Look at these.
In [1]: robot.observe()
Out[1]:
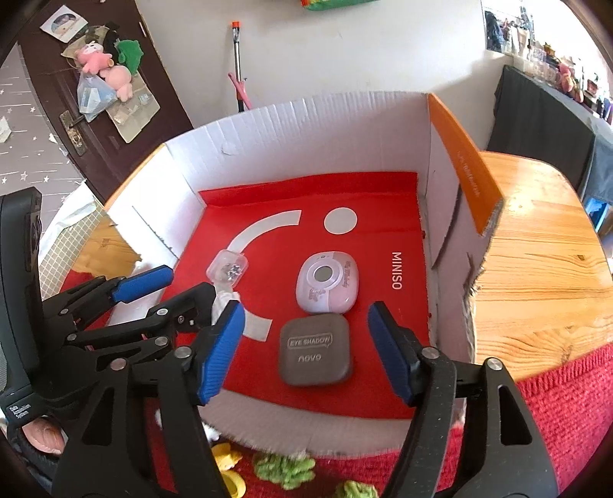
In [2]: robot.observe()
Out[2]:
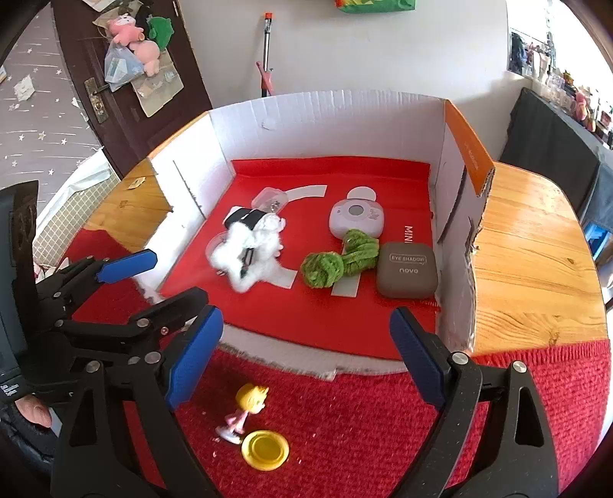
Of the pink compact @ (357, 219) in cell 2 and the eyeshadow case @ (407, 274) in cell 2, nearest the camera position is the eyeshadow case.
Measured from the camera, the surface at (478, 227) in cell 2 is 11.7 cm away.
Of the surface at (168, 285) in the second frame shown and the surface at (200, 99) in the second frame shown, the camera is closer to the surface at (168, 285) in the second frame shown.
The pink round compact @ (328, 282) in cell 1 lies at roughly 16.2 cm from the camera.
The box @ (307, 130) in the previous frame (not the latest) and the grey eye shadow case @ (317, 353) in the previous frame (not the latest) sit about 18.0 cm from each other.
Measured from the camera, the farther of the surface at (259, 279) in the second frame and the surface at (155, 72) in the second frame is the surface at (155, 72) in the second frame.
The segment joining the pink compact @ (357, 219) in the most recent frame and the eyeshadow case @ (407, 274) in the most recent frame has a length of 6.8 cm.
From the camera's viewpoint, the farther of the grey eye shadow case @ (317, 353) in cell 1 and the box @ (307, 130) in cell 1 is the box.
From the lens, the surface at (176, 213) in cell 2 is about 23.5 cm away.
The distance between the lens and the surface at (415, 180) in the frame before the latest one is 20.3 cm.
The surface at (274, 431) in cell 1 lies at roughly 9.9 cm from the camera.
